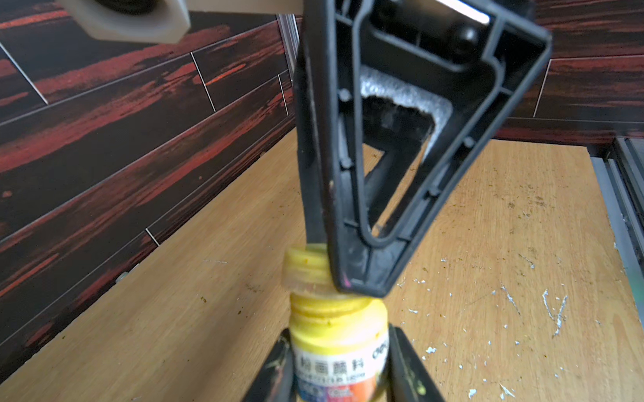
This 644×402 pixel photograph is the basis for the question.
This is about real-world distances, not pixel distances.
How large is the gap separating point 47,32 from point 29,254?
271 millimetres

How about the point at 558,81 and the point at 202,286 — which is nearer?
the point at 202,286

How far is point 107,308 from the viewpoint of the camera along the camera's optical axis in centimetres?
42.8

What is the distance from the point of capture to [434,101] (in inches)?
3.09

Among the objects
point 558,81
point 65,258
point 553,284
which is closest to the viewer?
point 553,284

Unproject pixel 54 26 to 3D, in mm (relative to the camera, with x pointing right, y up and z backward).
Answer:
(-336, 207, -343)

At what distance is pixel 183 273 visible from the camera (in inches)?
17.59

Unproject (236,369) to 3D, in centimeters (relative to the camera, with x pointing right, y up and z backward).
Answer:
(-10.0, -18.6, -32.2)

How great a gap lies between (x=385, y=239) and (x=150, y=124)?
517mm

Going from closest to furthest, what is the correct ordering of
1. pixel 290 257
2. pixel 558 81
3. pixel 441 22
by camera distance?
1. pixel 441 22
2. pixel 290 257
3. pixel 558 81

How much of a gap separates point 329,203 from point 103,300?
0.531 meters

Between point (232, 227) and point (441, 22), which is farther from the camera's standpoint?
point (232, 227)

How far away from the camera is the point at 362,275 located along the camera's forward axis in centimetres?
6.9

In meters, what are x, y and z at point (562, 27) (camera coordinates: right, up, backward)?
(0.418, 0.284, -0.420)

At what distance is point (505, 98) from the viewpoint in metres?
0.068

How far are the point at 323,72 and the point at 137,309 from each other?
48.1 cm

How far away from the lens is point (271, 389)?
0.228ft

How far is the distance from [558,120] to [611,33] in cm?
14.9

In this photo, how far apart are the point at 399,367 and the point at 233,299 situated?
36.3 cm

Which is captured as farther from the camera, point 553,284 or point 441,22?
point 553,284

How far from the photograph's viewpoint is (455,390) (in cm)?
26.1

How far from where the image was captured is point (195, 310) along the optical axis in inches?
15.40

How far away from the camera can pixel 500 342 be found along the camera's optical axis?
281mm
